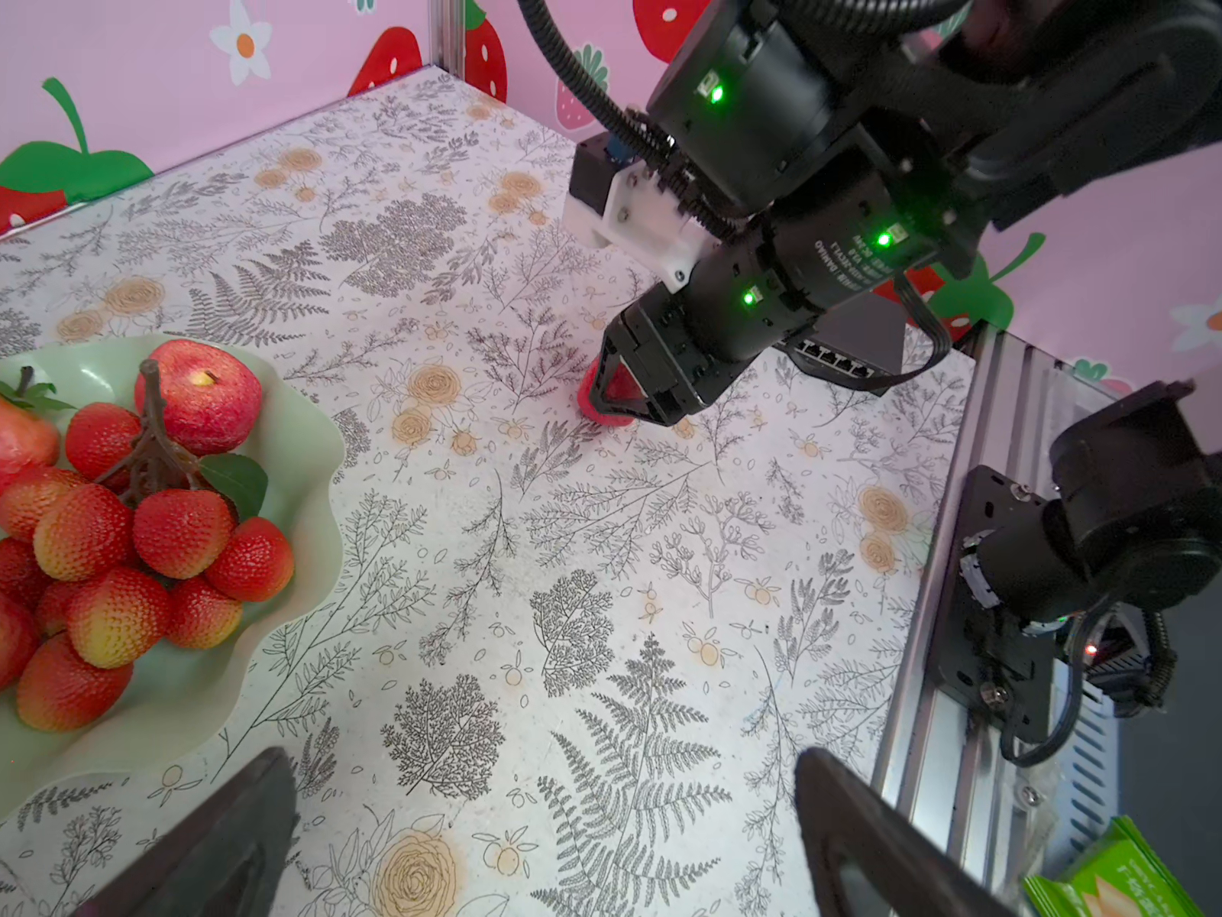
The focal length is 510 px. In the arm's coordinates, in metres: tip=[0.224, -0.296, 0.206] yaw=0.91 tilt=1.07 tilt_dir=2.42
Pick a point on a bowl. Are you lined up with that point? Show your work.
Bowl: pixel (178, 698)
Going straight down, the gripper lands at: (502, 826)
Gap right in the picture ≈ -0.158 m
Gap up in the picture ≈ 0.048 m
Picture right, in the arm's axes = (cos(yaw), sin(yaw)) = (cos(0.91), sin(0.91)) = (0.614, 0.790)
Picture up, in the arm's axes = (-sin(yaw), cos(yaw)) = (-0.790, 0.614)
Move = gap right × picture right + gap up × picture up = -0.158 × (0.614, 0.790) + 0.048 × (-0.790, 0.614) = (-0.135, -0.095) m
New position = tip + move = (0.224, -0.296) + (-0.135, -0.095) = (0.089, -0.391) m
Distance to move = √((-0.135)² + (-0.095)²) = 0.165 m
Lined up (within 0.02 m)? 0.165 ≥ 0.02, so no
